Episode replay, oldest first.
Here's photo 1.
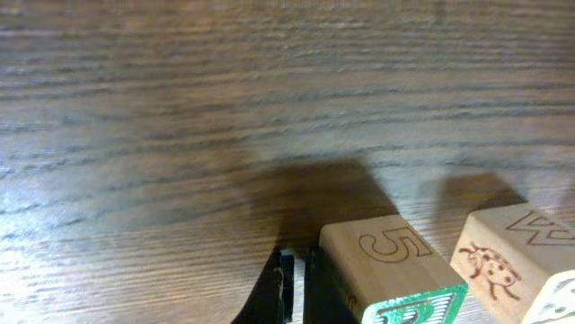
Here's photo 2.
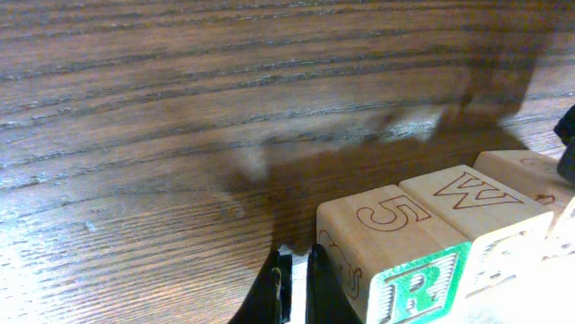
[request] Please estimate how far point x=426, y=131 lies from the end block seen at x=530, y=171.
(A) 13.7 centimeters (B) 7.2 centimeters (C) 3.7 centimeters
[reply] (C) 3.7 centimeters
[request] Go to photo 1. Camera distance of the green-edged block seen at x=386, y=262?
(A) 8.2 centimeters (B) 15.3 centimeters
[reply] (A) 8.2 centimeters
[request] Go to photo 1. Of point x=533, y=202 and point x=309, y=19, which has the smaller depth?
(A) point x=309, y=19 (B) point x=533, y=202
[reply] (A) point x=309, y=19
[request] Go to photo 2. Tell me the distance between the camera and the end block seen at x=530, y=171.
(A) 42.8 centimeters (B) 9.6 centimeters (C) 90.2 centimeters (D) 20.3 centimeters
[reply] (B) 9.6 centimeters
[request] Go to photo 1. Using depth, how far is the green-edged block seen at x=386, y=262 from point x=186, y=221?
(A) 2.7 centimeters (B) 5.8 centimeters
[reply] (B) 5.8 centimeters
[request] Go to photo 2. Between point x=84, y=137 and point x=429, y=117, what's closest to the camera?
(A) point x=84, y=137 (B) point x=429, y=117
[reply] (A) point x=84, y=137
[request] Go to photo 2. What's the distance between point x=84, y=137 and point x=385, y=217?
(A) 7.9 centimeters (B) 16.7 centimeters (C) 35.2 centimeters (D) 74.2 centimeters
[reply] (A) 7.9 centimeters
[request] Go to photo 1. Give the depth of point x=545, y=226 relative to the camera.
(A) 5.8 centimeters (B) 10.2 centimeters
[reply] (B) 10.2 centimeters
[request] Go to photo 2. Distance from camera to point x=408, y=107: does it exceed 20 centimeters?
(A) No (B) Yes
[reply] (A) No
